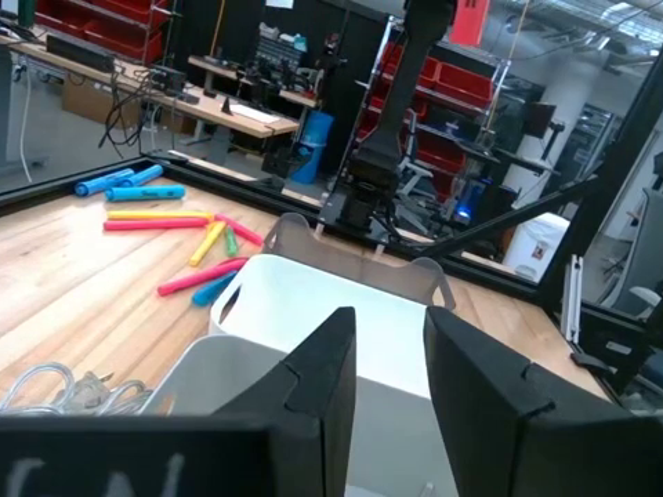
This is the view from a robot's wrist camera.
Give an estimate of the distance between the surface at (183, 62) and the surface at (586, 57).
Answer:
That's roughly 4.04 metres.
How far does the surface at (337, 118) lie from the point of view of this shot?
Answer:
Roughly 4.48 metres.
Depth to the surface at (572, 78), please.
Answer:
That's 4.53 metres.
From this vantage point, how far off is the surface at (268, 65)?
Answer:
Maybe 4.17 metres.
Tell me the distance from the camera to the surface at (37, 279).
Answer:
I'd say 0.40 metres.
Depth estimate for the surface at (586, 57), please.
Answer:
I'd estimate 4.48 metres.
What's the z-distance of the surface at (183, 62) from the camera?
Answer:
Roughly 4.27 metres from the viewpoint.
the depth at the surface at (529, 76)?
Answer:
Roughly 4.55 metres from the viewpoint.
